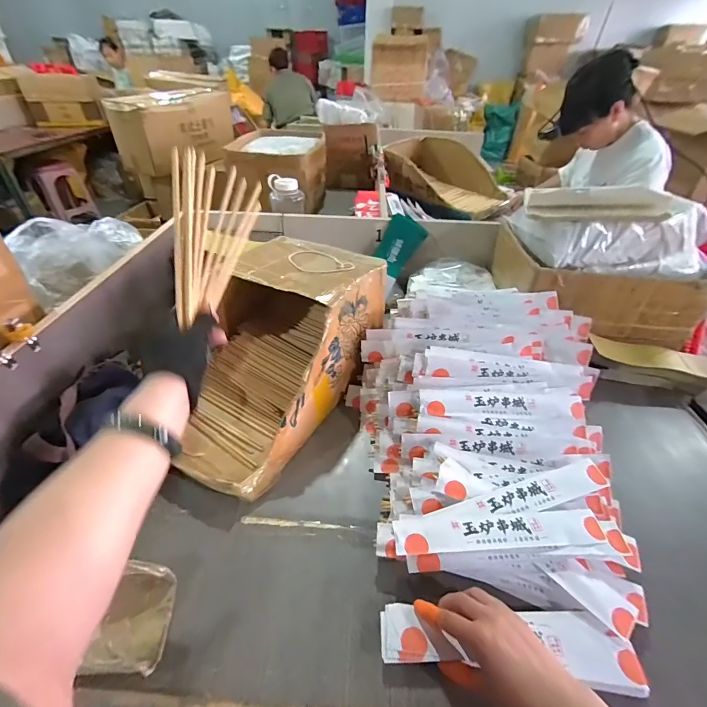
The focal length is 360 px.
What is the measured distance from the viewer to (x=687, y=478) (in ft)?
2.119

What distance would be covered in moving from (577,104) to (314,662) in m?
1.548

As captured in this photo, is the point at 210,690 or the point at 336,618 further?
the point at 336,618

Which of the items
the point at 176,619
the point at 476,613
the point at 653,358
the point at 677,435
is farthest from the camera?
the point at 653,358

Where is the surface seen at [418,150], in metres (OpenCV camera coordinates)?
(0.320, -1.004, 1.797)

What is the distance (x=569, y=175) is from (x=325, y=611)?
5.319ft

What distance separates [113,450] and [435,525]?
1.263ft

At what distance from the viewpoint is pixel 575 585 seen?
44.5cm

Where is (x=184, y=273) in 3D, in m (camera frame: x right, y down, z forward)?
(-0.194, -0.091, 0.415)

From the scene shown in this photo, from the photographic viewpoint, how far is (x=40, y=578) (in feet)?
0.738

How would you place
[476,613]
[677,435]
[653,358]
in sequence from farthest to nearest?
[653,358]
[677,435]
[476,613]

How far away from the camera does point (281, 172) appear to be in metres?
1.392

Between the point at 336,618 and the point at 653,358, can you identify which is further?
the point at 653,358

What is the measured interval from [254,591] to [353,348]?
16.93 inches

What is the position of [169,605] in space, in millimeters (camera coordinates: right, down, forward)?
(-230, 315, 454)

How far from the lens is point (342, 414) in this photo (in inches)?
27.71

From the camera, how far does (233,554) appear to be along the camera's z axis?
508 mm

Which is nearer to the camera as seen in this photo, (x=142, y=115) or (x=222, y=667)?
(x=222, y=667)

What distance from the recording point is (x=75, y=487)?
258 mm

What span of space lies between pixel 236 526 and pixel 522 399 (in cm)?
49.9

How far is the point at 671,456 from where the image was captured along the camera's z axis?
0.665m

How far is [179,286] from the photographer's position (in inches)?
16.25

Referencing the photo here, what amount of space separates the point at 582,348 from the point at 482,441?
0.954 ft
